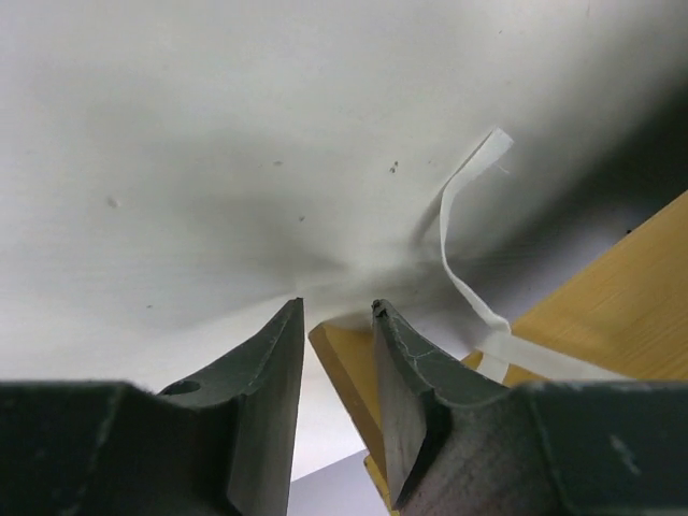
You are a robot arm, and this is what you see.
Input: Quick check: how far is pixel <117, 116> from pixel <544, 253>? (in inches) A rough figure will do. Format: JSON
Output: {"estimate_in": 10}
Input: For the log: distance between pixel <324, 185> and pixel <29, 377>? (in inches) A rough figure will do. Format: JSON
Output: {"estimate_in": 4}
Input: how far is pixel <471, 204> from pixel <618, 71> in real life
(in inches) A rough figure will do. Format: JSON
Output: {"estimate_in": 3}
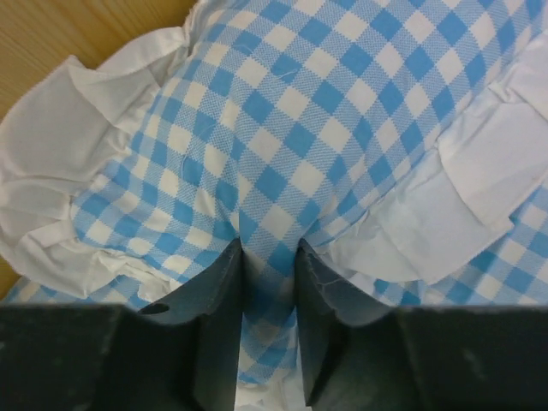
Input: Quick check: how far is pixel <418, 211> from pixel <75, 179>? (in inches) A rough figure will do. Format: JSON
Output: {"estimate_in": 6}
Input: For the log: distance between pixel <477, 92> and pixel <214, 215>? (in inches) A rough figure will do. Format: JSON
Output: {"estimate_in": 5}
Input: how far is pixel <259, 277> from pixel <434, 150> in real life
(in inches) A rough figure will do. Format: JSON
Output: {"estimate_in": 4}
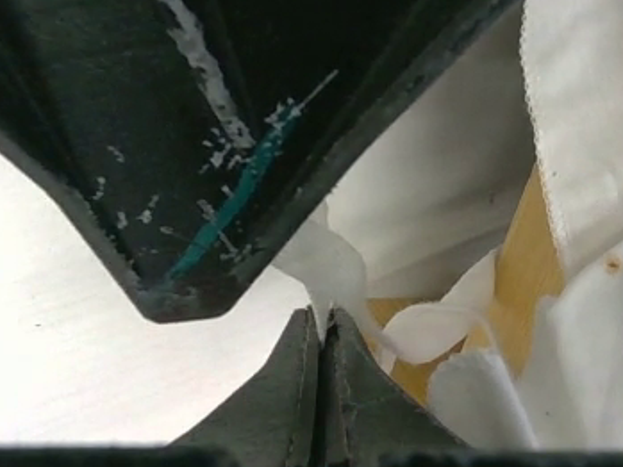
Input: Quick check: how far is pixel <16, 143> from pixel <606, 104>? (in inches) A rough figure will do. Format: JSON
Output: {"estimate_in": 3}
Input: For the log: distance between pixel <47, 403> and pixel <209, 373>? (in inches) A rough figure will do. Format: JSON
Output: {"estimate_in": 2}
Input: how far is pixel <177, 352> from pixel <8, 289> in real life
(in inches) A rough figure will do. Format: JSON
Output: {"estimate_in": 2}
